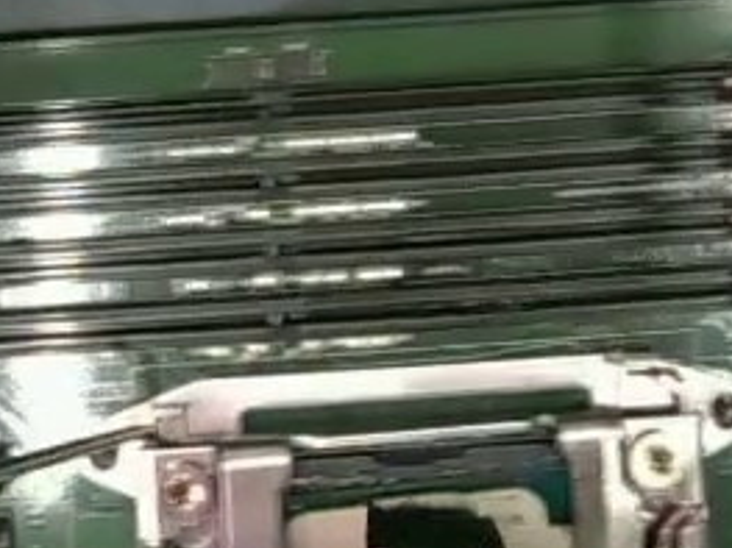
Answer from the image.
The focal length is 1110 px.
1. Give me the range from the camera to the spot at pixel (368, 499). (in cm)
About 16.7 centimeters.
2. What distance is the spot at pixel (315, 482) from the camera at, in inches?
The depth is 6.6 inches.
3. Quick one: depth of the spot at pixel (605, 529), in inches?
Approximately 6.6 inches.
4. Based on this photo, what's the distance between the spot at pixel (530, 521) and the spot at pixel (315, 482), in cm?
Best guess: 3.2 centimeters.
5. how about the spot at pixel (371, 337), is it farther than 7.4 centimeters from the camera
Yep.
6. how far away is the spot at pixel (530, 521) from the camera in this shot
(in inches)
It's roughly 6.6 inches from the lens.
